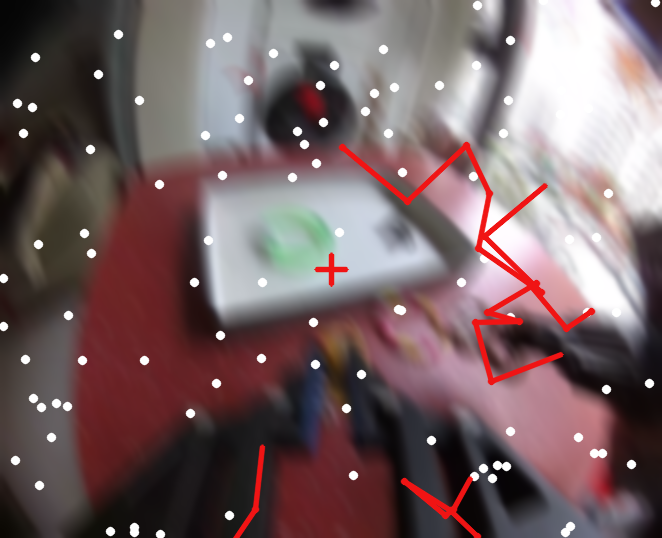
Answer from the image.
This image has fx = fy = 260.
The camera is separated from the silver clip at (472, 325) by 0.237 m.
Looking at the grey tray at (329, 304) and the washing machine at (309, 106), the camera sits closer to the grey tray.
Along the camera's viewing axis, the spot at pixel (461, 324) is 0.242 m out.
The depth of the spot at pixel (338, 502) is 0.122 m.
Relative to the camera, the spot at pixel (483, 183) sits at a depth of 3.945 m.
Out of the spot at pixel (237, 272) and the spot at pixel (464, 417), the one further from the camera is the spot at pixel (237, 272).
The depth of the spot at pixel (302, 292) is 0.232 m.
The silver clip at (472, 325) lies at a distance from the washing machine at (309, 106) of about 1.300 m.
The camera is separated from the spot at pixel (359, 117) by 1.222 m.
